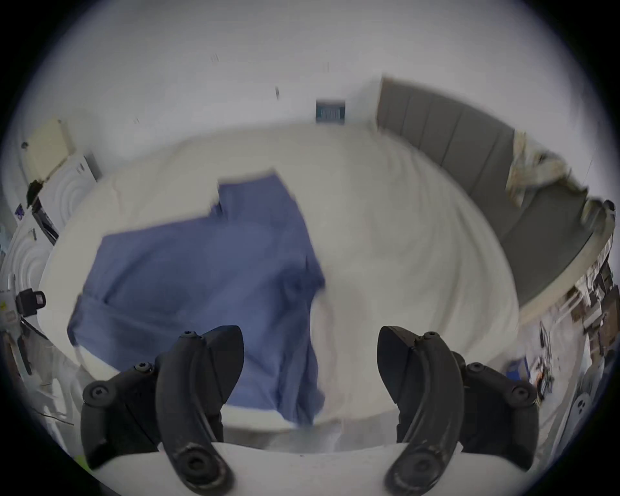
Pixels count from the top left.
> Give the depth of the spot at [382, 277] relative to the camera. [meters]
0.31 meters
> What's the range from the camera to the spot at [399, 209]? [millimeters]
415 millimeters
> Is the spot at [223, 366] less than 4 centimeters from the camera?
No
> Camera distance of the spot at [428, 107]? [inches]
18 inches
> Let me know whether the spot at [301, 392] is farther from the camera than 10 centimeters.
Yes
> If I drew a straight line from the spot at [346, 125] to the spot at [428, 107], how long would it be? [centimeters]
55 centimeters
